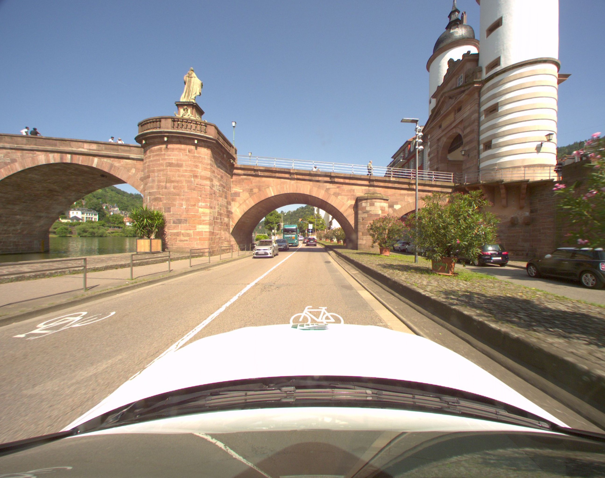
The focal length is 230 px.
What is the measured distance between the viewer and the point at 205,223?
54.8 feet

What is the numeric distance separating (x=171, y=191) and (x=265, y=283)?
12.7 metres

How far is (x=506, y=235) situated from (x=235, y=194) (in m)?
22.9

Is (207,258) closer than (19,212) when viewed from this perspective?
Yes

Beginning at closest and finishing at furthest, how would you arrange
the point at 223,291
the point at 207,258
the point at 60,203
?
1. the point at 223,291
2. the point at 207,258
3. the point at 60,203

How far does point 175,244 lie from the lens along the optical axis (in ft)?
52.7

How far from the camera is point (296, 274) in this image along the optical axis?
961 centimetres

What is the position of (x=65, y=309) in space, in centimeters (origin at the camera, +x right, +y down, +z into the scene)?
(-540, 158, 507)

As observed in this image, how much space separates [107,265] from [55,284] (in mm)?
3150

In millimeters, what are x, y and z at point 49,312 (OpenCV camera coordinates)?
(-5424, 1556, 4767)

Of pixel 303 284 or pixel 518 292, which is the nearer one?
pixel 518 292

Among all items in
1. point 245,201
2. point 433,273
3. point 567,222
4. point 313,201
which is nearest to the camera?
point 567,222

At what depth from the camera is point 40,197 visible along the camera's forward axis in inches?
1021

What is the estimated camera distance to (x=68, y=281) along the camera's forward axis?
7299 mm

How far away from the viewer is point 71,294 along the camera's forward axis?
575 centimetres

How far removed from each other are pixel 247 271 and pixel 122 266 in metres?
5.67

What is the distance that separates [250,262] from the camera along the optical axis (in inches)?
578

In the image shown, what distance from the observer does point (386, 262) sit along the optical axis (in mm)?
10585

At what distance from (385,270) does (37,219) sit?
135 feet

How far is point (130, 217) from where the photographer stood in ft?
46.0

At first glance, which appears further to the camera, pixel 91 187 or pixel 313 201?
pixel 91 187

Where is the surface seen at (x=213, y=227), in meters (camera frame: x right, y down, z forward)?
(-7.28, -0.80, 17.74)

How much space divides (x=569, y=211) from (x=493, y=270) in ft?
40.1
